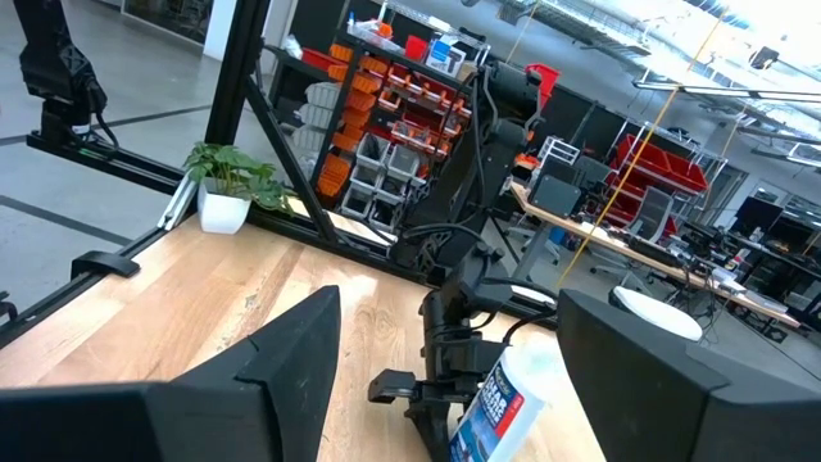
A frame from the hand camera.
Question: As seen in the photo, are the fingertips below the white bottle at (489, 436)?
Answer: no

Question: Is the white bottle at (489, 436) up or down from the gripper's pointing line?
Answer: down

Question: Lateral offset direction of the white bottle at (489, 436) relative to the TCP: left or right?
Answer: right

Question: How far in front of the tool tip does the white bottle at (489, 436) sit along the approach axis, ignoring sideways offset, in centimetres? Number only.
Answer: 18.7

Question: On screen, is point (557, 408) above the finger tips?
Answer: no

